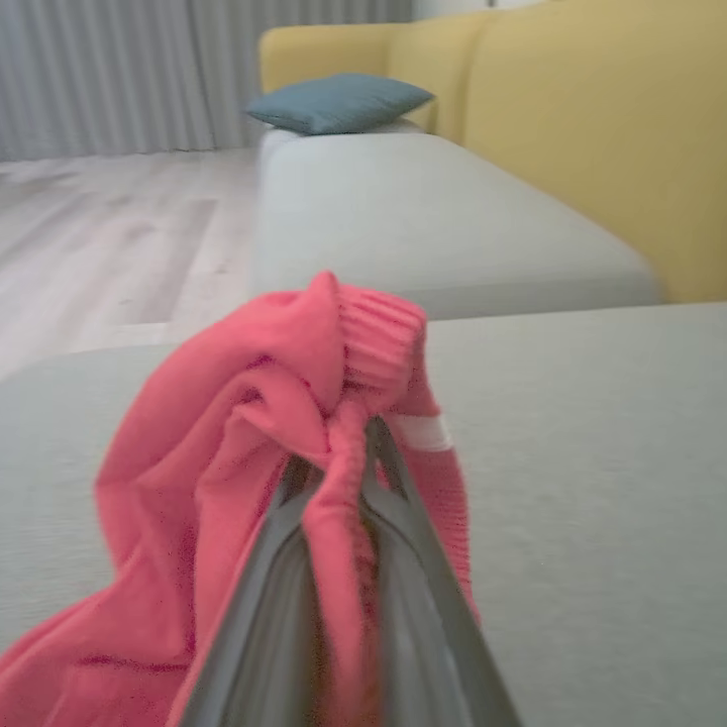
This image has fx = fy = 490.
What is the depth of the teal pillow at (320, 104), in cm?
168.5
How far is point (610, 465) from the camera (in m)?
0.286
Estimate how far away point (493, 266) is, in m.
0.638
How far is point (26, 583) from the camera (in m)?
0.245
